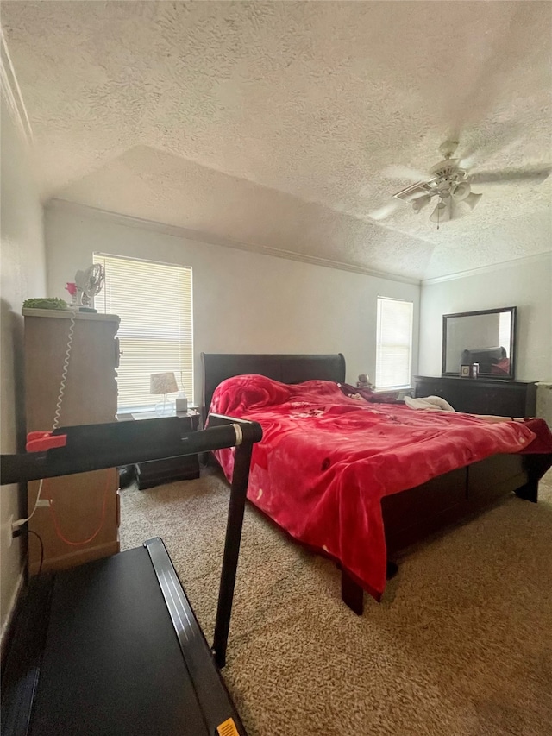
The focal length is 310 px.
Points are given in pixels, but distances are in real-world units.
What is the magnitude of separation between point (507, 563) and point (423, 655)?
0.94 m

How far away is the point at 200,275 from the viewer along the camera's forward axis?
354cm

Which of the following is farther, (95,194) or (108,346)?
(95,194)

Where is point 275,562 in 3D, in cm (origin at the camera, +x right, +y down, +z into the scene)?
(0, 117, 184)

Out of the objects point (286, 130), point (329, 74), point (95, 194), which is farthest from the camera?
point (95, 194)

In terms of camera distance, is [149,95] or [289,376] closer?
[149,95]

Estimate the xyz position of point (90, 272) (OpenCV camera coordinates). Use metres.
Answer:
(-1.23, -0.63, 2.03)

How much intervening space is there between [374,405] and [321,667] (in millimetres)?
2401

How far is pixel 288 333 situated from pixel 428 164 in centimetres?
232

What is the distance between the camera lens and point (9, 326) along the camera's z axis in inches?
59.1

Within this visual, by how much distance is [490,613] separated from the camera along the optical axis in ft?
4.82

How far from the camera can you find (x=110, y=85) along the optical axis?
5.54 feet

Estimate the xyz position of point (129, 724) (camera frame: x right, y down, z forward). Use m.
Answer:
(-0.43, 1.06, 0.91)

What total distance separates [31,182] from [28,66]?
856 mm

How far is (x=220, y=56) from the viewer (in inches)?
62.5

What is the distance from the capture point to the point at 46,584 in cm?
152

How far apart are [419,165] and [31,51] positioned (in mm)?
2609

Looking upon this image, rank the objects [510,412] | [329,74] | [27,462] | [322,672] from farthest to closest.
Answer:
[510,412]
[329,74]
[322,672]
[27,462]

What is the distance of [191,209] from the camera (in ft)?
10.1

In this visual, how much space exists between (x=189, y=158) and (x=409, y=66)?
162 centimetres

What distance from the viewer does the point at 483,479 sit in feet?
7.08

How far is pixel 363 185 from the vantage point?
290cm

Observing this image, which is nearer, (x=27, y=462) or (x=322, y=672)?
(x=27, y=462)
